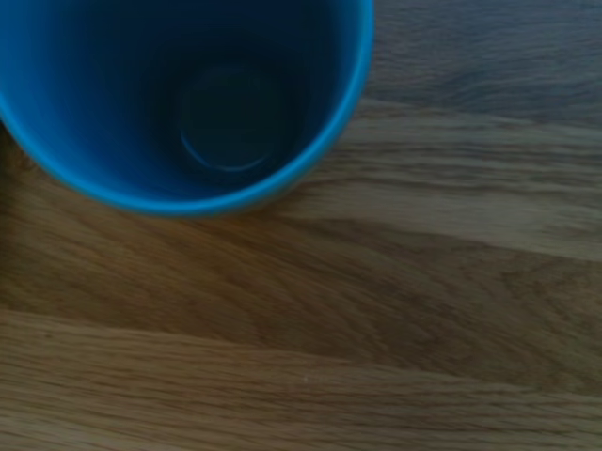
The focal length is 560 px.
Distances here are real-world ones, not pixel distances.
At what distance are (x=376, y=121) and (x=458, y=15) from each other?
5.6 cm

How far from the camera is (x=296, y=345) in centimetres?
22.3

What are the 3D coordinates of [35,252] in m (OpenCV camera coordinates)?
(-0.108, 0.009, 0.225)

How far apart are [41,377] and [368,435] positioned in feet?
0.425

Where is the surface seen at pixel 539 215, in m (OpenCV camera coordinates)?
(0.092, -0.005, 0.226)

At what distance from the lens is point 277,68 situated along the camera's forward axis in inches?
8.21

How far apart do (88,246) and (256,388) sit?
0.285 ft

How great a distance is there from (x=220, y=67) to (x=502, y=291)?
142 mm

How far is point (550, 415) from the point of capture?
0.221 metres

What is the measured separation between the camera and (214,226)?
0.225 meters

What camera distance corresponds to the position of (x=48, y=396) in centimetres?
22.3

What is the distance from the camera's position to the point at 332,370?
0.222m

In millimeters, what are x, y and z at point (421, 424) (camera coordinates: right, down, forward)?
(44, 76, 221)

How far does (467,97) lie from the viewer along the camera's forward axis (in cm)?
23.0

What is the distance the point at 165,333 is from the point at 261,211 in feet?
0.201

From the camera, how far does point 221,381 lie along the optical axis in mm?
222

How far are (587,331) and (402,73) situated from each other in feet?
0.412

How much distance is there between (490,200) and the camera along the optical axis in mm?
226
